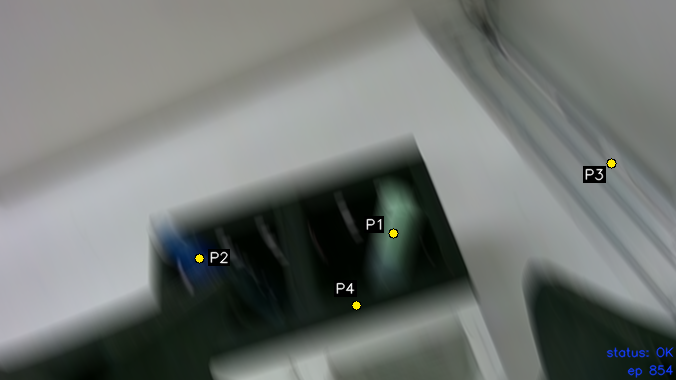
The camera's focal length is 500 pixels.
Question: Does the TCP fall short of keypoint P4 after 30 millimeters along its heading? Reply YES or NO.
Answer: YES

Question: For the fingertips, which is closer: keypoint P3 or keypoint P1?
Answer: keypoint P1

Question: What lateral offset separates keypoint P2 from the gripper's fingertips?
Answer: 114 millimeters to the left

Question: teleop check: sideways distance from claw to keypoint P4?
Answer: 12 millimeters to the left

